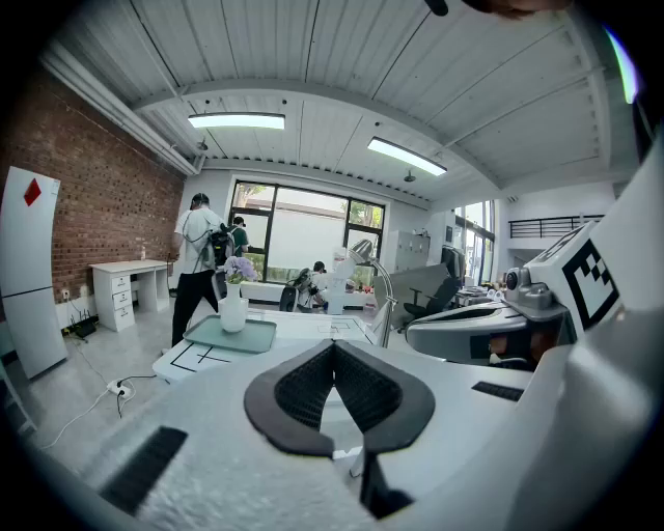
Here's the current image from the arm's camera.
Input: What distance separates the flower located at (240, 270) from the camera? (in m)
Output: 0.53
Input: Work out whether the spot at pixel (414, 275) or the spot at pixel (380, 165) is the more distant one.
Output: spot at pixel (414, 275)
Input: how far away is the spot at pixel (364, 308) from the camera in this shot
(in m)
Output: 3.19
Input: Can you see whether the spot at pixel (311, 186) or the spot at pixel (244, 264) is farther from the camera?
Output: spot at pixel (311, 186)
Input: depth of the spot at pixel (404, 249)
(in m)
Output: 3.00
Input: Tell me the distance from the viewpoint to the spot at pixel (284, 247). (in m)
Output: 3.18
Input: Measure the flower located at (240, 270) to the spot at pixel (414, 275), straight line. (in m)
Output: 2.92
Input: How far are the spot at pixel (284, 247) and the spot at pixel (380, 165) from each other? (in m)
Output: 2.40
